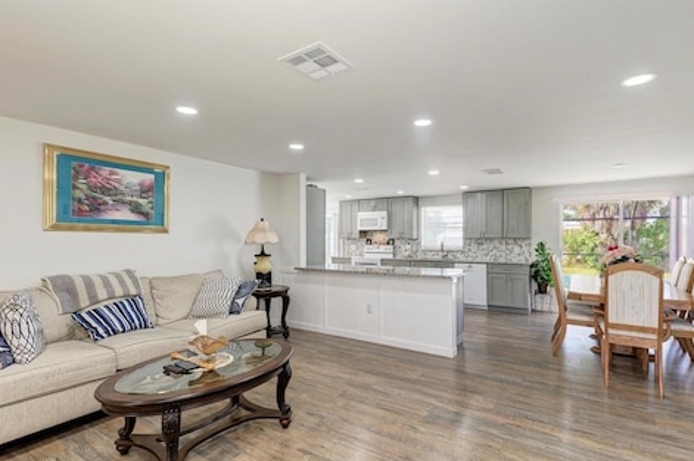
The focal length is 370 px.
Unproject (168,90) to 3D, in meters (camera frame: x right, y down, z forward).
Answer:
(-1.15, -0.91, 2.46)

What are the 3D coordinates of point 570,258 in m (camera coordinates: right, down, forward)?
(4.04, 0.51, 6.41)

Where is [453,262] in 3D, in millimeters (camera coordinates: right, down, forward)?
(2104, 642, 7124)

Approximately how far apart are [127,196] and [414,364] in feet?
11.3

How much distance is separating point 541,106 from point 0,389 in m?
3.89

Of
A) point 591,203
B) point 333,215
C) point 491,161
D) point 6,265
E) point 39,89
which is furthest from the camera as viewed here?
point 333,215

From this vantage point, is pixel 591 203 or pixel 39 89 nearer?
pixel 39 89

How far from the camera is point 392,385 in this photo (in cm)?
321

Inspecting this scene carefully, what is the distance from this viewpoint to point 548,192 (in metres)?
6.54

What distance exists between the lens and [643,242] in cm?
585

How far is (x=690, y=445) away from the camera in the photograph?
7.08 ft

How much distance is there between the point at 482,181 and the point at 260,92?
180 inches

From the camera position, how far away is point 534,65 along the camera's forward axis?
1992 millimetres

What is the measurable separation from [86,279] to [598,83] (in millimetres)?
4243

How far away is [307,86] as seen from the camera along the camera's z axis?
91.9 inches

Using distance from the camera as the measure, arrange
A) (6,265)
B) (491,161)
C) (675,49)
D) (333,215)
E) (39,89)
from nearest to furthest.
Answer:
(675,49), (39,89), (6,265), (491,161), (333,215)

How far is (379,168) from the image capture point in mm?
4947

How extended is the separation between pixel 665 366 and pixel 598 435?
80.7 inches

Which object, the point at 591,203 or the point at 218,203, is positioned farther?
the point at 591,203

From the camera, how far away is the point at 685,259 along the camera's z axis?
4.36 m

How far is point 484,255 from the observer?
723 centimetres

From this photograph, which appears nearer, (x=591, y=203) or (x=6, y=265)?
(x=6, y=265)

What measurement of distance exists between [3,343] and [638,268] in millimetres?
4753
